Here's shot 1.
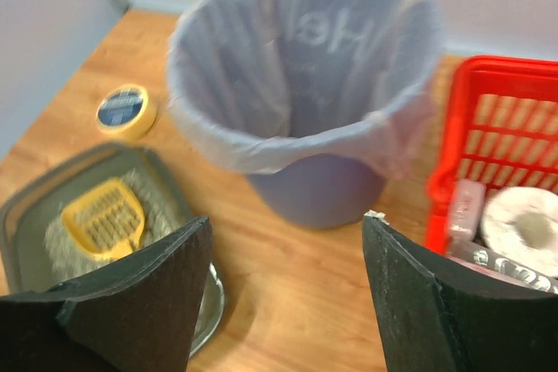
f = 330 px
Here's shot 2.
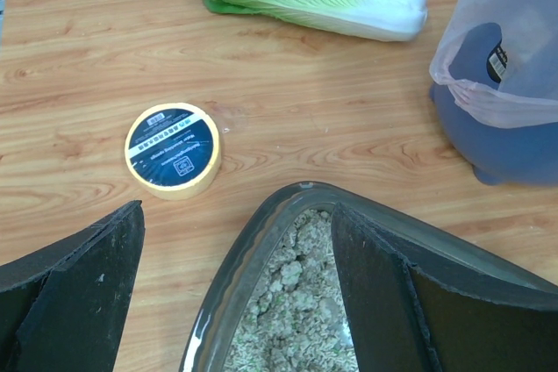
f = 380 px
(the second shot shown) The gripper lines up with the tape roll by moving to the left.
